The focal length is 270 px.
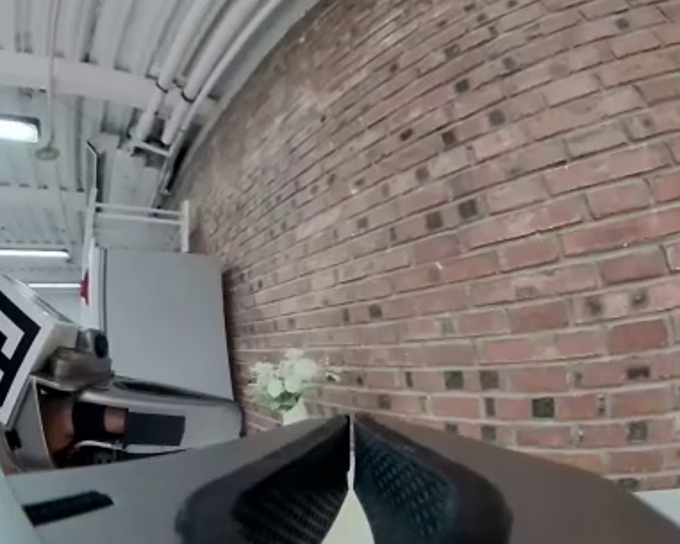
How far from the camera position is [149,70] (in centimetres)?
135.5

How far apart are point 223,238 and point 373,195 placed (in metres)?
0.93

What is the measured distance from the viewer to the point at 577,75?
1.126 ft

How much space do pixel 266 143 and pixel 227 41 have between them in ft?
1.98

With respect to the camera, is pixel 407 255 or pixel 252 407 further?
pixel 252 407

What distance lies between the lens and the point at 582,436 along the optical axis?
0.33 meters

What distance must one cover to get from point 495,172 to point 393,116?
0.32 m

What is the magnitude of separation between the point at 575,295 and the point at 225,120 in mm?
1818

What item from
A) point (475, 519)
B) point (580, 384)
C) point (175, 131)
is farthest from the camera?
point (175, 131)

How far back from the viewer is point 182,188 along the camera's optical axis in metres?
1.99

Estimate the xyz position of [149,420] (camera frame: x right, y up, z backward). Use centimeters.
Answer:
(-11.2, -8.5, -12.8)

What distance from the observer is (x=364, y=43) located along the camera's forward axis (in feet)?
2.38

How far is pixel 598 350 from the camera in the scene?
0.33m

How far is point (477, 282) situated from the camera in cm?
49.3

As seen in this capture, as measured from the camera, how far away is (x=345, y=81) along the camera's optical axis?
2.547 ft

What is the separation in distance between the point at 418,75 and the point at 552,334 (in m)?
0.68

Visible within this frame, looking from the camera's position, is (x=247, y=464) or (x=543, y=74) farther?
(x=543, y=74)

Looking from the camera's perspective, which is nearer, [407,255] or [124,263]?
[407,255]

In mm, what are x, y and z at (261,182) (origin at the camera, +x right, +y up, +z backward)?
(-329, 372, -1084)

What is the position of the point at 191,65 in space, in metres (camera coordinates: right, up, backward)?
(-0.860, 1.181, -1.235)

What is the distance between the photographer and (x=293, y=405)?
62.1 centimetres

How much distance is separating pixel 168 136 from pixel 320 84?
1.28 meters

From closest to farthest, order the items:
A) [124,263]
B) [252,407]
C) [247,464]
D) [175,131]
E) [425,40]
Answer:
[247,464] → [425,40] → [124,263] → [252,407] → [175,131]
